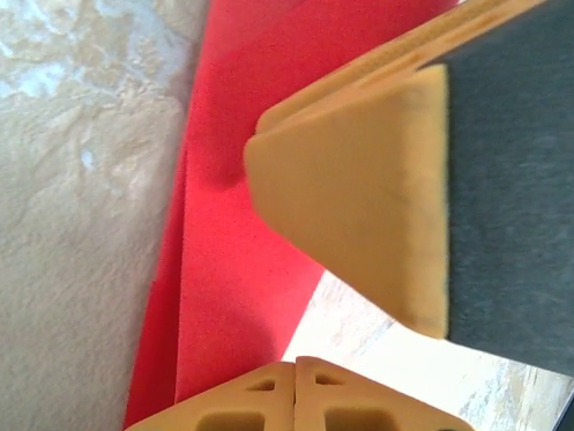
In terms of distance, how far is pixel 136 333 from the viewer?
3.35 inches

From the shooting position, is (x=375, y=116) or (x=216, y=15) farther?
(x=216, y=15)

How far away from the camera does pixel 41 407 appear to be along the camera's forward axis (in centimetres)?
7.5

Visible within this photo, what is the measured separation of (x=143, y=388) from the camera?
86 millimetres

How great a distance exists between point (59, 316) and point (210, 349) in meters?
0.029

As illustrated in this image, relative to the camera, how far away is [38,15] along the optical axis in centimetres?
6.5

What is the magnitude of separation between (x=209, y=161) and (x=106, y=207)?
0.020 m

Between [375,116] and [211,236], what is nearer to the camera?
[375,116]

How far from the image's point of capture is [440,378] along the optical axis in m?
0.184

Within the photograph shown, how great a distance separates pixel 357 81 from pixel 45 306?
0.063 metres

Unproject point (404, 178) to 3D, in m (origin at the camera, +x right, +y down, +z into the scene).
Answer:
(0.014, -0.004, 0.054)

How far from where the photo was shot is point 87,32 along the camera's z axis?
0.070 metres

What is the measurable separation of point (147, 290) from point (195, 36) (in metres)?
0.048

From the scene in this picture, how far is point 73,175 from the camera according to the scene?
0.072m

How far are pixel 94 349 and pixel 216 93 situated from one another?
52 mm

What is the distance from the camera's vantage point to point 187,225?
85mm

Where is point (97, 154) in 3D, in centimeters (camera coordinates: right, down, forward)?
(-3.1, -1.0, 7.4)

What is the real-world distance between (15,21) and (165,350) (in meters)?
0.060

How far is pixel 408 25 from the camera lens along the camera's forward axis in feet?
0.374

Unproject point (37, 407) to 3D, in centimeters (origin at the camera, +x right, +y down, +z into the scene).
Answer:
(-4.2, 3.2, 7.4)
